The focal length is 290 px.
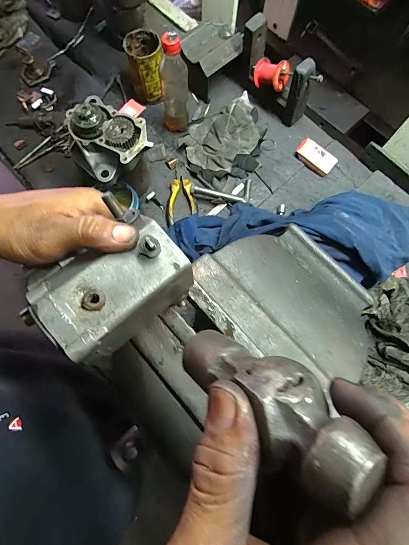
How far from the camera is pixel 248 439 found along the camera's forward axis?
10.8 cm

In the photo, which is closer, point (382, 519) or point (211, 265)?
point (382, 519)

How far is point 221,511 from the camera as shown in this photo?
0.328 feet

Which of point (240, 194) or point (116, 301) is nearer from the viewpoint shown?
point (116, 301)

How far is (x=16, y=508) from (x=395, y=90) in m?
2.033

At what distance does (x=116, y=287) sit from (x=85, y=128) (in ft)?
1.217

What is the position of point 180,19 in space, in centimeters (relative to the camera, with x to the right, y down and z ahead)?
(-6.0, -64.2, 74.9)

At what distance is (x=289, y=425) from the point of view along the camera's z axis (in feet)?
0.356

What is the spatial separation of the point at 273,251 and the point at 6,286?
1.512 meters

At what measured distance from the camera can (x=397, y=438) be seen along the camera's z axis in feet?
0.309

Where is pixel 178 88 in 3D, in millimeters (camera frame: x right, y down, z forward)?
(-51, -356, 570)

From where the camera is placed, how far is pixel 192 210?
2.019ft

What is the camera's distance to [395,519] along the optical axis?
0.082 meters

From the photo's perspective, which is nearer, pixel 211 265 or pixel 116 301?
pixel 116 301

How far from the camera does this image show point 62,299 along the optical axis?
0.661 feet

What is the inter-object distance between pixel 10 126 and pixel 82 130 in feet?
1.143

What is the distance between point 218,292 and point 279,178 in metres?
0.450

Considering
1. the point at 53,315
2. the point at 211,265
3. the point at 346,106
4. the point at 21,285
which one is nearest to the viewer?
the point at 53,315

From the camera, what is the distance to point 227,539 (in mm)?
99

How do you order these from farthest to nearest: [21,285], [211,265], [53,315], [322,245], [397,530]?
[21,285]
[322,245]
[211,265]
[53,315]
[397,530]

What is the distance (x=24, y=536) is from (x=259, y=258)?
12.51 inches

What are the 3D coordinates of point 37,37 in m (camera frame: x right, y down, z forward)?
(-0.421, -0.593, 0.745)

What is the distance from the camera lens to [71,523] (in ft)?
0.953
